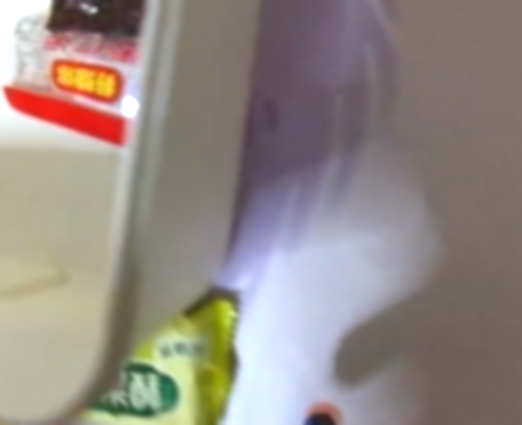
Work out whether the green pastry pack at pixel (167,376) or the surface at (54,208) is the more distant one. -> The surface at (54,208)
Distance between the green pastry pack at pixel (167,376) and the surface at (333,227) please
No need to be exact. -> 3 inches
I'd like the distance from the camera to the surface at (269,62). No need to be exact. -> 6 inches
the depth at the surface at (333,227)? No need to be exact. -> 5 inches
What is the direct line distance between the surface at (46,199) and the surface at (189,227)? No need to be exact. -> 4 inches
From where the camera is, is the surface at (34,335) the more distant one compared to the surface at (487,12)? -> No
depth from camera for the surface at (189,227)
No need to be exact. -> 3 inches
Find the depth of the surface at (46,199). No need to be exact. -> 6 inches
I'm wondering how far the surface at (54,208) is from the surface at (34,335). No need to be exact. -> 3 inches
